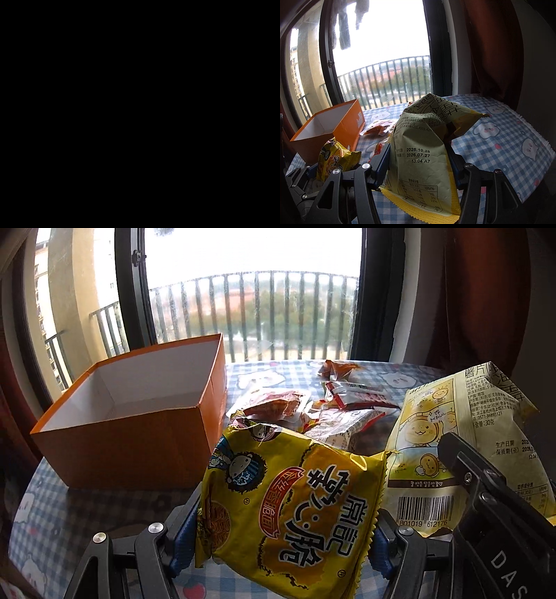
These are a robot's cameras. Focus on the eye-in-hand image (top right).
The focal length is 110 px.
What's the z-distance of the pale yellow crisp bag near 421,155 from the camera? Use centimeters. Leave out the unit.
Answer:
7.6
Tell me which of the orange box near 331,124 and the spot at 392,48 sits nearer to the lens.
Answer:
orange box near 331,124
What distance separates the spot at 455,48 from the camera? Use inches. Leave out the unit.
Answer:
19.4
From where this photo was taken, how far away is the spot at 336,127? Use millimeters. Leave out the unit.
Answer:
211
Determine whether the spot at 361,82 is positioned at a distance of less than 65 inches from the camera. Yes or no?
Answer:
yes
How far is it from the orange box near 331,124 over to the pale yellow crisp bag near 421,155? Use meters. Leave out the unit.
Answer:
0.546
